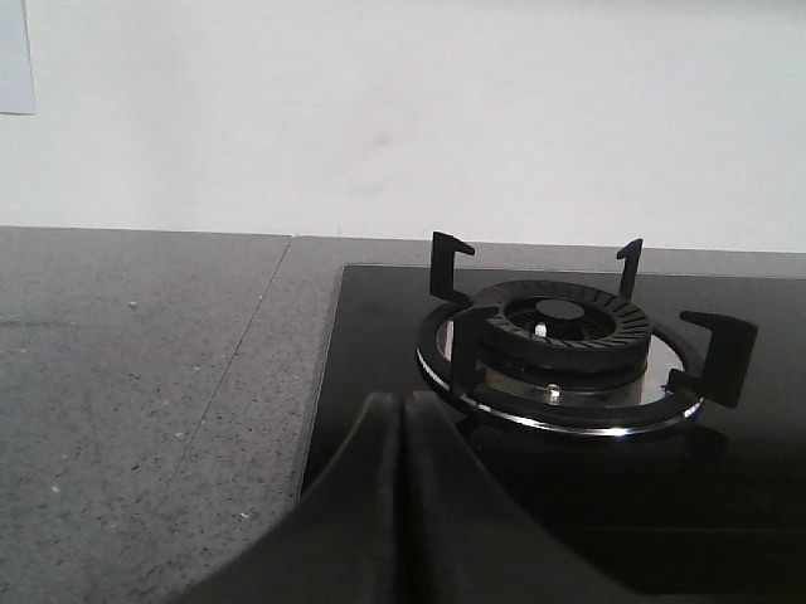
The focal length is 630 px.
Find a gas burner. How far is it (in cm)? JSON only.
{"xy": [563, 357], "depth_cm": 35.6}
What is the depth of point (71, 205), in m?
0.64
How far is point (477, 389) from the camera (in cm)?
35.8
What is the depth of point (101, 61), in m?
0.59
